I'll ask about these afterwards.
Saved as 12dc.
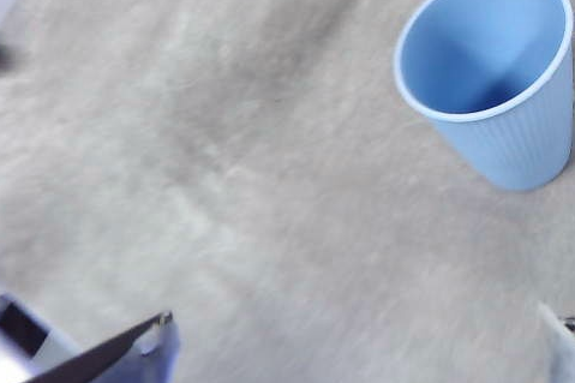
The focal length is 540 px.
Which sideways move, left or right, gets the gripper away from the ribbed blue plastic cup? Left.
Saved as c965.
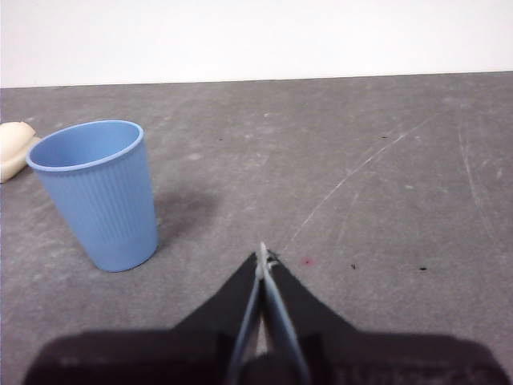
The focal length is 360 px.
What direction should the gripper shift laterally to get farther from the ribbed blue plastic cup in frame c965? Right.
